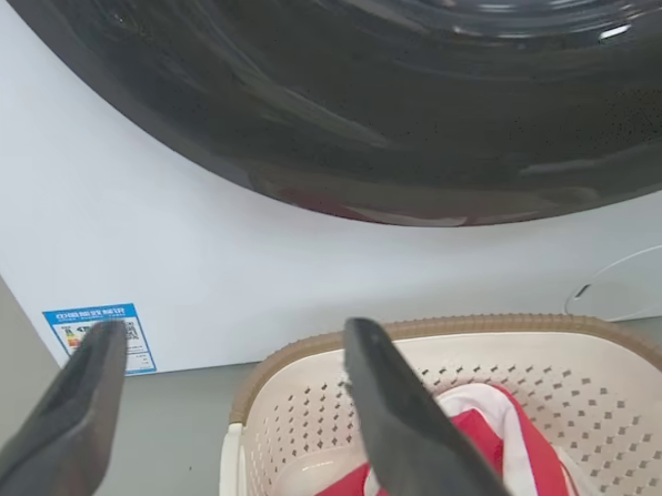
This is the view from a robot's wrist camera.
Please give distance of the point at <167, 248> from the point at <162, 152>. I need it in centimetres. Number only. 8.2
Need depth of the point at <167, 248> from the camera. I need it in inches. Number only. 13.6
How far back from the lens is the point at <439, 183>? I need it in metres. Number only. 0.313
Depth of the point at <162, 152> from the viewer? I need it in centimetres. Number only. 28.5
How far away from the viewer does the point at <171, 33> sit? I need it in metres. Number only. 0.222
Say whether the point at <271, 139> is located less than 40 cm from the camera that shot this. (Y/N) Y
